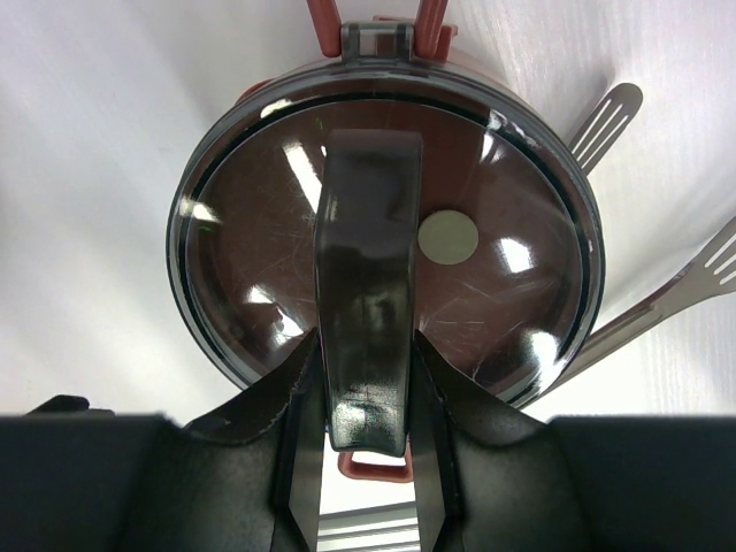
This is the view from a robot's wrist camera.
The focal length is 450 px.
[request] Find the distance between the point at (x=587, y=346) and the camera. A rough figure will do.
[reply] Somewhere near 28 cm.
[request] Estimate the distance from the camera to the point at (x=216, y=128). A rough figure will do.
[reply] Its depth is about 13 cm.
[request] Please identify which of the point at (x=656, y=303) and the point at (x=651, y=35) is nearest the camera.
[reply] The point at (x=651, y=35) is the nearer one.
